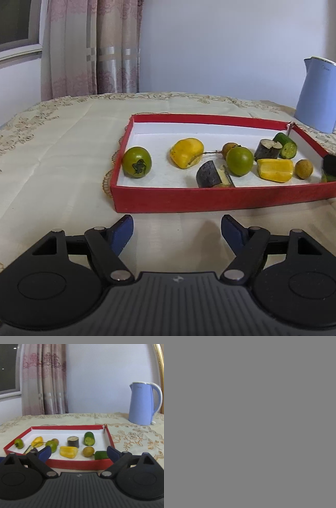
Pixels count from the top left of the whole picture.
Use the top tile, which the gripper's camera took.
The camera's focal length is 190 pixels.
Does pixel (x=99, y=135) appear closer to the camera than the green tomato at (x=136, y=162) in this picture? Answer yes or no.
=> No
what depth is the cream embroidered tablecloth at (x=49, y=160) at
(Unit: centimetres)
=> 25.2 centimetres
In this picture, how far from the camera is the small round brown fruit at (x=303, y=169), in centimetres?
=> 22.5 centimetres
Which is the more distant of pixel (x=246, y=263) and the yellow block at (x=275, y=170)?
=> The yellow block at (x=275, y=170)
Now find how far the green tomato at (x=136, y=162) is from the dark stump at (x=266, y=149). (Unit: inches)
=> 6.9 inches
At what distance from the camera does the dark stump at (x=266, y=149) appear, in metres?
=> 0.245 metres
